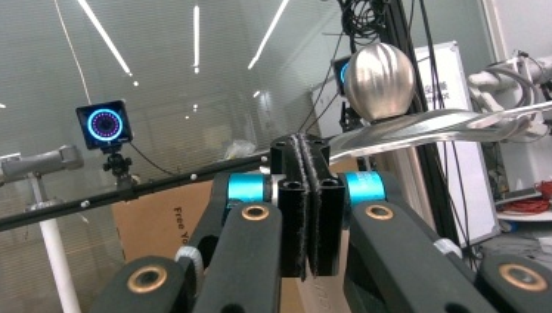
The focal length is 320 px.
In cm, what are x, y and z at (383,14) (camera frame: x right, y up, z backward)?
(38.3, 51.1, -114.9)

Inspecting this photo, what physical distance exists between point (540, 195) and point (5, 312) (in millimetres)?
3816

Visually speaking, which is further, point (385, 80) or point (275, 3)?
point (275, 3)

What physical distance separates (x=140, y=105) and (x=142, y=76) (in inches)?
9.39

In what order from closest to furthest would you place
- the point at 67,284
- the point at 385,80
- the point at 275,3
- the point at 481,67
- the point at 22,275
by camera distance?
1. the point at 385,80
2. the point at 67,284
3. the point at 22,275
4. the point at 275,3
5. the point at 481,67

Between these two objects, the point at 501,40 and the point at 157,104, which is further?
the point at 501,40

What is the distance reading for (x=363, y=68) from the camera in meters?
0.148

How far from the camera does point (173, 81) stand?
8.518 ft

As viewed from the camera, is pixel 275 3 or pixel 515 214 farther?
pixel 275 3

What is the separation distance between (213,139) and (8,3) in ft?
5.842

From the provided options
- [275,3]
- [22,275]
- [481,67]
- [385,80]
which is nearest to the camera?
[385,80]

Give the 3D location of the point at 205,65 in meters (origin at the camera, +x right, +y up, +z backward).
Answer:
(-0.593, 0.767, -2.670)

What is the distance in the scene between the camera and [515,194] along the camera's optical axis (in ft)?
7.918

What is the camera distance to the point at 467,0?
3057mm

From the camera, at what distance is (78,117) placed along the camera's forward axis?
0.880m

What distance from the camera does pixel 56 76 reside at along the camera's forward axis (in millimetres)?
2324

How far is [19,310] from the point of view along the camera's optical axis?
7.153 feet

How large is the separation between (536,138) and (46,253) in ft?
11.488

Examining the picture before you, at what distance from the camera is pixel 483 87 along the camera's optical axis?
2.360 metres

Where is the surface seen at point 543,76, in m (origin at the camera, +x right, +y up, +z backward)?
(2.005, 0.604, -2.444)

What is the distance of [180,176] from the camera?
41.99 inches

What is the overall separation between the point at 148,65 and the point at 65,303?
69.06 inches

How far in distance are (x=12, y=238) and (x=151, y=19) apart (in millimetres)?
1910
